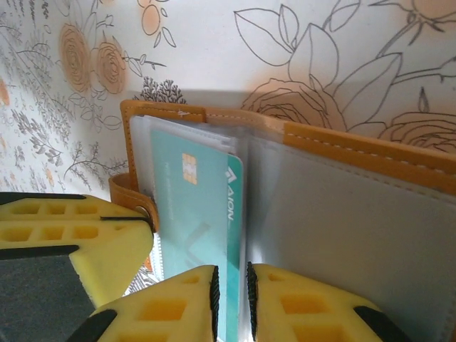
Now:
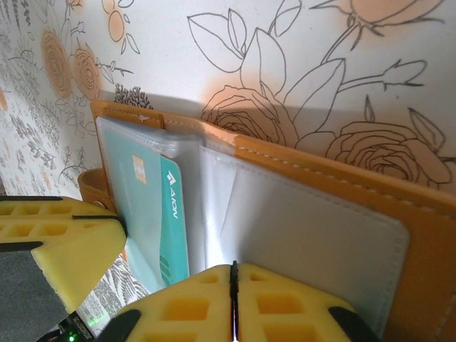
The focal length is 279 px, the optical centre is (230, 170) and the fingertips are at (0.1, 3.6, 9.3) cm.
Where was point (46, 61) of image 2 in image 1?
[63, 54]
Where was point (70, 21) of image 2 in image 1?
[96, 15]
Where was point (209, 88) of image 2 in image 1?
[253, 81]
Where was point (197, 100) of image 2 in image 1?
[238, 93]
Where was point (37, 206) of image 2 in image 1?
[62, 206]
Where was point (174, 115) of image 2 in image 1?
[218, 108]
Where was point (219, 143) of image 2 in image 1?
[267, 132]
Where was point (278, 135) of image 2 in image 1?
[325, 126]
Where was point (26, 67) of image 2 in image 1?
[38, 60]
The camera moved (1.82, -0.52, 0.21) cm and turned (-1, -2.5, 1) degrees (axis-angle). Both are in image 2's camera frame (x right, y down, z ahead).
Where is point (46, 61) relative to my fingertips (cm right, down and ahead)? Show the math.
Match in image 1: (63, 54)
Lens distortion: small
Corrected for the turn = (63, 54) rotated by (1, 2.5, -1) degrees = (76, 54)
Disparity in x = 76 − 46 = 30 px
Pixels from centre = 76 − 230 = -154 px
Depth = (focal length × move right − pixels from centre × move ahead) / disparity = (279 × 1.82 − (-154) × 0.21) / 30 = (507.78 − (-32.34)) / 30 = 540.12 / 30 = 18.0 cm
Right of the camera = (x − centre x) × depth / focal length = (46 − 230) × 18.0 / 279 = -11.9 cm
Down from the camera = (y − centre y) × depth / focal length = (61 − 170) × 18.0 / 279 = -7.0 cm
From the fingertips = (right, down, depth) − fingertips = (-11.9, -7.0, 18.0) − (0.1, 3.6, 9.3) = (-12.0, -10.6, 8.7) cm
Is that point where the fingertips would close? no
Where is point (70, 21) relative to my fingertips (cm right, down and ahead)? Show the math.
Match in image 1: (96, 15)
Lens distortion: small
Corrected for the turn = (96, 15) rotated by (1, 2.5, -1) degrees = (107, 14)
Disparity in x = 107 − 70 = 37 px
Pixels from centre = 107 − 230 = -123 px
Depth = (focal length × move right − pixels from centre × move ahead) / disparity = (279 × 1.82 − (-123) × 0.21) / 37 = (507.78 − (-25.83)) / 37 = 533.61 / 37 = 14.4 cm
Right of the camera ≈ -8.4 cm
Down from the camera ≈ -7.8 cm
From the fingertips = (right, down, depth) − fingertips = (-8.4, -7.8, 14.4) − (0.1, 3.6, 9.3) = (-8.5, -11.4, 5.1) cm
Is that point where the fingertips would close? no
